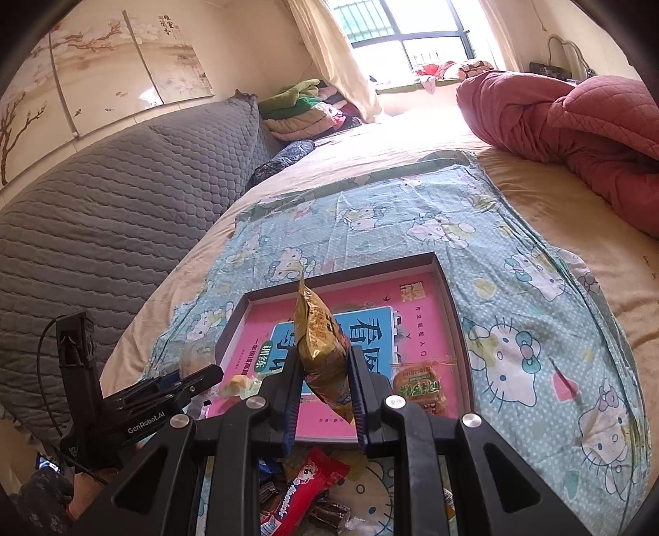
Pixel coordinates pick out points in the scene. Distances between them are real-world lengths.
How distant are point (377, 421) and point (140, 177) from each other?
0.99 metres

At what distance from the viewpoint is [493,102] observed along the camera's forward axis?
0.41 m

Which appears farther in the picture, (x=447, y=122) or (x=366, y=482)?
(x=447, y=122)

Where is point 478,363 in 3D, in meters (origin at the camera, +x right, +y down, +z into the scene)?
(0.148, 0.072, 0.207)

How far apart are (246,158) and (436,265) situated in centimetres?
126.5

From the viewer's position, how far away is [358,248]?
42.9 cm

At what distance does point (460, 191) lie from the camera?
44.5 cm

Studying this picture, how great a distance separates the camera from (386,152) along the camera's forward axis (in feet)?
2.58

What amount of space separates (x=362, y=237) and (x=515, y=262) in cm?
26.7

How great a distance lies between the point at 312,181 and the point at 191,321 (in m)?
0.60

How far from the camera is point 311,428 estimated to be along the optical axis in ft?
0.72

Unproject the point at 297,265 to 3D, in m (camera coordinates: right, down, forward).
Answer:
(-0.052, -0.042, 0.462)

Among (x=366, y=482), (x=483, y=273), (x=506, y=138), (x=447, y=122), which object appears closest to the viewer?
(x=366, y=482)

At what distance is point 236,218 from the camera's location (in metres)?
0.73

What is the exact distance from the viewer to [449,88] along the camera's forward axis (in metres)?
1.79

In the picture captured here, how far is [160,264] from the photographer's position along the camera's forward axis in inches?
27.11

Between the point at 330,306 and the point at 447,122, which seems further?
the point at 447,122

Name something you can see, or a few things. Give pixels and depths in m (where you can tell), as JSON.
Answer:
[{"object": "gold foil snack packet", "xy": [318, 351], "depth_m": 0.105}, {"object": "rolled red quilt", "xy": [576, 123]}, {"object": "orange-labelled wrapped round cake", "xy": [420, 389], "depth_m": 0.182}, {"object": "small pale yellow wrapped sweet", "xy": [238, 384], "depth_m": 0.257}]
